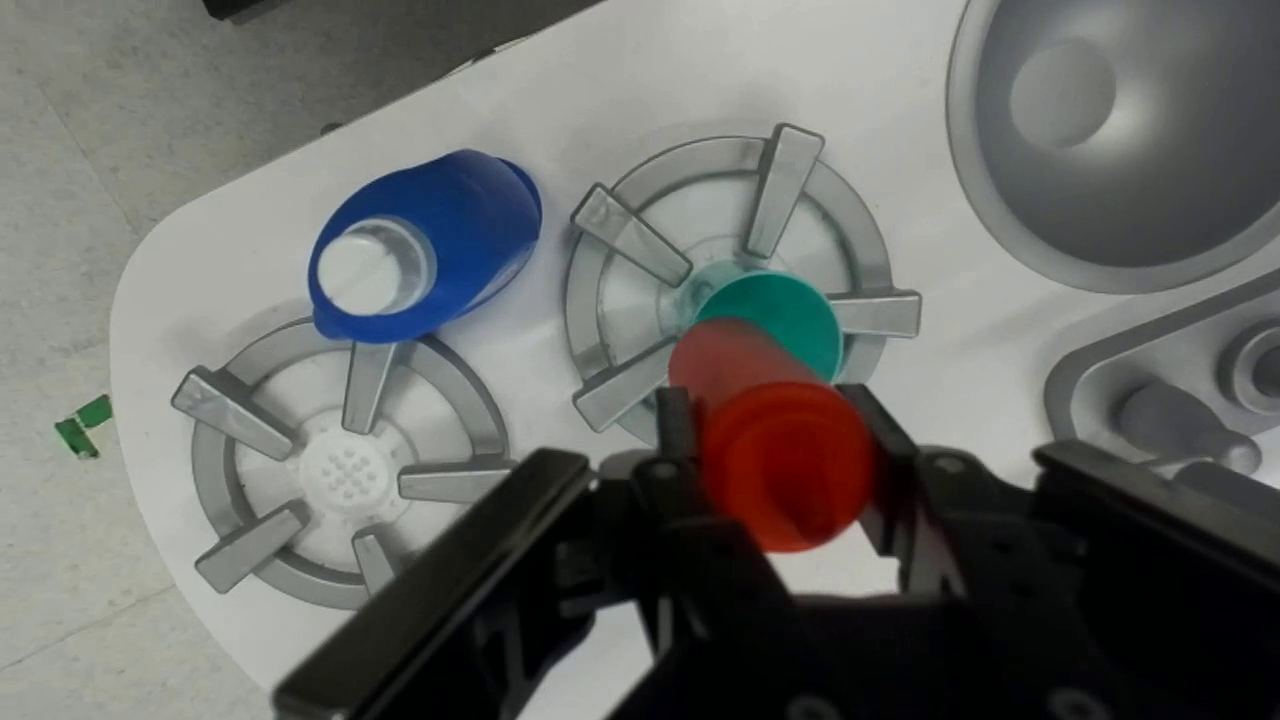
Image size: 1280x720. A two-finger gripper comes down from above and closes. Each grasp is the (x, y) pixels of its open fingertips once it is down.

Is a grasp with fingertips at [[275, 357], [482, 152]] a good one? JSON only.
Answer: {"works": true}

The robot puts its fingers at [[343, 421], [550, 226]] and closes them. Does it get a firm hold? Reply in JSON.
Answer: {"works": false, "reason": "slips"}

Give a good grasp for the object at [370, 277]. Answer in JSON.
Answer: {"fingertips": [[337, 403], [436, 114]]}

